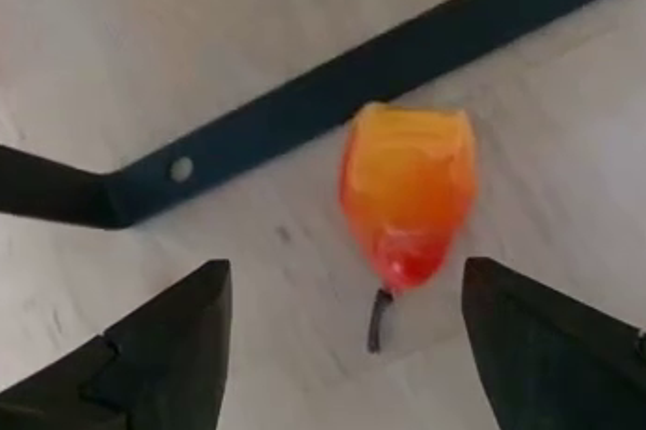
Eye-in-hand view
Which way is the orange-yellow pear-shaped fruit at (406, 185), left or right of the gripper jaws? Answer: The answer is right.
